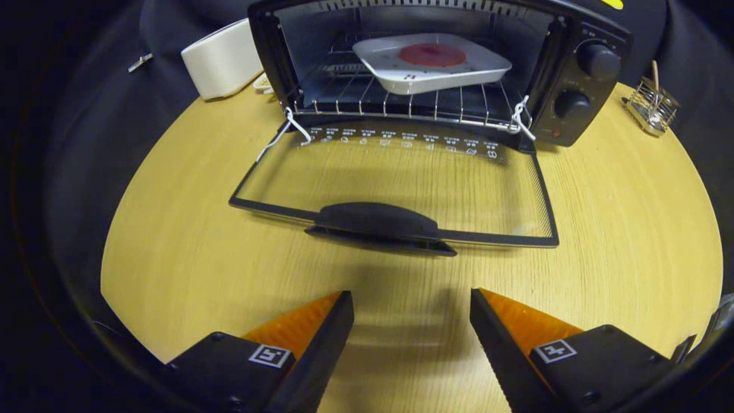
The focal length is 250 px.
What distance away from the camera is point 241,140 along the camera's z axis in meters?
0.274

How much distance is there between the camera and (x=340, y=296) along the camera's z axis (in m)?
0.147

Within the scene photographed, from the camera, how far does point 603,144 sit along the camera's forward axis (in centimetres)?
20.8

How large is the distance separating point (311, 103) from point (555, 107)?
0.234 meters

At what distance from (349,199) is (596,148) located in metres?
0.311

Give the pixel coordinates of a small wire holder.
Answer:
(652,105)

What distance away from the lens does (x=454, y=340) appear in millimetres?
141

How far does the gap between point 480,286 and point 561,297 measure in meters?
0.073

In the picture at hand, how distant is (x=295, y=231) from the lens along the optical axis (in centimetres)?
20.3

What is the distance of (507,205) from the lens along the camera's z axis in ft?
0.579

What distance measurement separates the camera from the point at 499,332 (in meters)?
0.087

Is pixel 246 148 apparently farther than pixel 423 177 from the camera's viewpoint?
Yes

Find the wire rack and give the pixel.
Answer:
[406,105]

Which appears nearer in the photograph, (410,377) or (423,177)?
(410,377)

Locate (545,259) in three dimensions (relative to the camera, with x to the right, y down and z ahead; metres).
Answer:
(0.139, 0.052, 0.158)

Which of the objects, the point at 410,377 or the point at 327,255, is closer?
the point at 410,377

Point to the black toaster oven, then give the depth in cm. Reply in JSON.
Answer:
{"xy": [436, 57], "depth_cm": 19.8}

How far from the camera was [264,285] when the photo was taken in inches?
7.16

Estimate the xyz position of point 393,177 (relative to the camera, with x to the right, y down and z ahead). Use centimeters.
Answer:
(2.3, -2.8, 20.9)

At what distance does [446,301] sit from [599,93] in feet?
0.784
